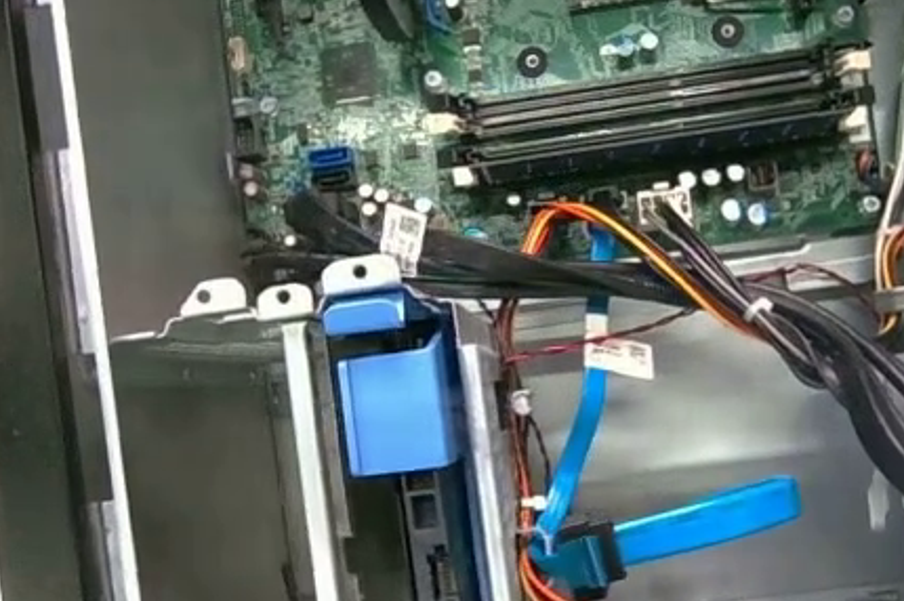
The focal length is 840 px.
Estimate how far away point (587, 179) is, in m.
0.316
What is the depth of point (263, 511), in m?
0.318
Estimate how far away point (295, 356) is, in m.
0.190
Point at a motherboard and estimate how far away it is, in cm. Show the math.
Pixel: (465, 45)
Endpoints: (228, 55), (867, 55)
Size in the image = 867 - 228 = 639 px
Physical size ≈ 24.1 cm
Depth = focal length * physical size / size in the image = 840 * 24.1 / 639 = 31.7 cm
